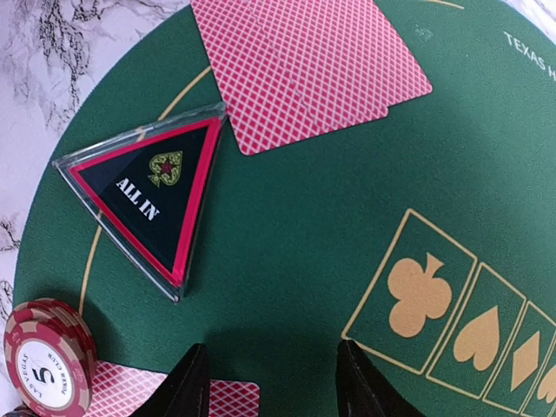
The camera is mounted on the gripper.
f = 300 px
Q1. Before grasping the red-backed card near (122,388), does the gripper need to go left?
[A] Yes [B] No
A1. A

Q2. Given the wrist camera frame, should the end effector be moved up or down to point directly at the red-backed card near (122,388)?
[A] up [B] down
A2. B

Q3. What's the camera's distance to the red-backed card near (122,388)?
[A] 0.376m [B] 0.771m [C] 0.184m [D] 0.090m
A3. D

